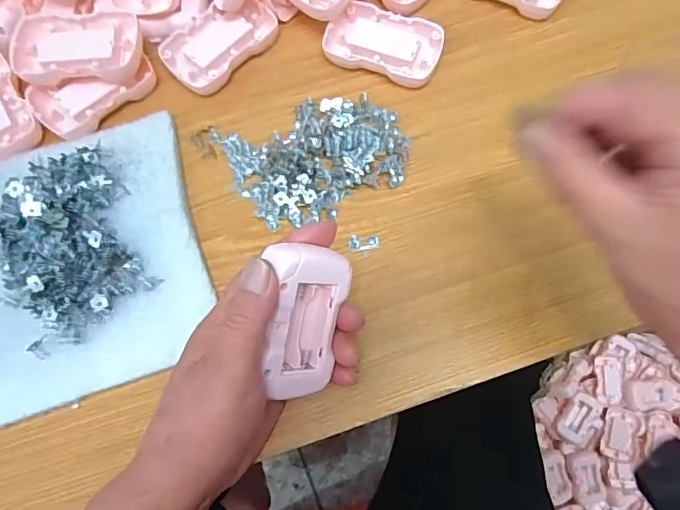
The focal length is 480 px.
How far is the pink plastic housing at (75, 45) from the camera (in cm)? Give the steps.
Endpoints: (9, 51), (143, 48)
Real span: about 9.9 cm
Apparent span = sqrt((143 - 9)^2 + (51 - 48)^2) = 134 px
Distance from the camera = focal length * real span / apparent span = 480 * 9.9 / 134 = 35.5 cm
